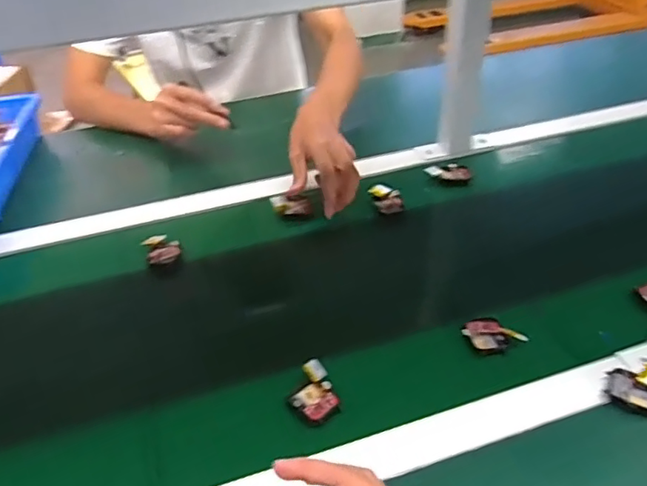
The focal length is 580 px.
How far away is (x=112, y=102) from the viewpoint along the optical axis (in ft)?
3.170

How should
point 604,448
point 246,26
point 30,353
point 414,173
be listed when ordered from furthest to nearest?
1. point 246,26
2. point 414,173
3. point 30,353
4. point 604,448

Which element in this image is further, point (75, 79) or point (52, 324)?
point (75, 79)

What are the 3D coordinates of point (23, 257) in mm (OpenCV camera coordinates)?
(-388, 19, 748)

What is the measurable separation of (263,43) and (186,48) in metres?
0.140

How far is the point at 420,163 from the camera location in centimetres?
82.2

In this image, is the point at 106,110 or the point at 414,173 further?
the point at 106,110

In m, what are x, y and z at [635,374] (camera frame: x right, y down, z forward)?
(0.280, 0.118, 0.519)

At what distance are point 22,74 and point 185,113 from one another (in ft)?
5.899

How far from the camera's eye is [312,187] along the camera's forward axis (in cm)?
75.9

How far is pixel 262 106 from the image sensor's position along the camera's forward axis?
3.506 ft

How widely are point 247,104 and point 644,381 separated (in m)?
0.824

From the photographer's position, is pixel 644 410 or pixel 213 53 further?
pixel 213 53

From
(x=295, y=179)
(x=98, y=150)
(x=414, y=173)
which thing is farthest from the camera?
(x=98, y=150)

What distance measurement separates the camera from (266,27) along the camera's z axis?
1028mm

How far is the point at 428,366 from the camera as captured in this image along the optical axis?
1.849 feet

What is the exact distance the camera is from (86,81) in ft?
3.218

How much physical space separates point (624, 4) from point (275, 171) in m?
2.241

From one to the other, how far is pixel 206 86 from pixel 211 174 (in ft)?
0.910

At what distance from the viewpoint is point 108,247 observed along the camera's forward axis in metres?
0.789

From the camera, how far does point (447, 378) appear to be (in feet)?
1.827

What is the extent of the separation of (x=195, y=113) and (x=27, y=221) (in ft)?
0.877

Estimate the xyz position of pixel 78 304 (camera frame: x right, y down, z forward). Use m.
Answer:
(-0.259, 0.064, 0.610)
